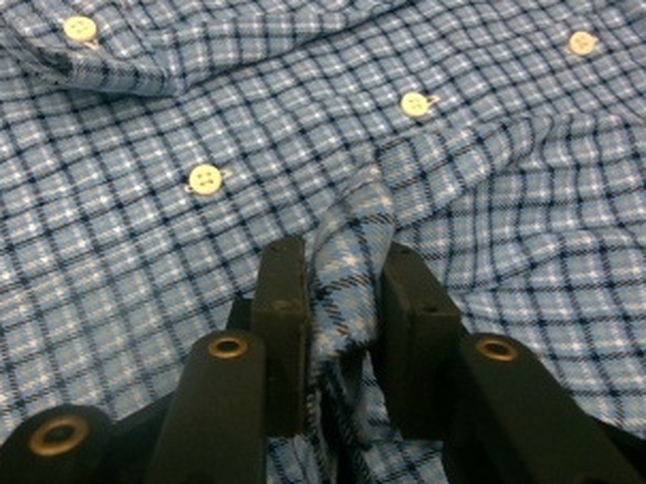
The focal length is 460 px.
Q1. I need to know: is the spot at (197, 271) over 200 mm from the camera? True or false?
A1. False.

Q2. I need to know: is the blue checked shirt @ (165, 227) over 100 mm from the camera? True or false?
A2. True.

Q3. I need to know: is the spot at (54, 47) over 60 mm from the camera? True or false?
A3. True.

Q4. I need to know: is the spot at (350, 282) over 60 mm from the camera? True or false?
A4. True.

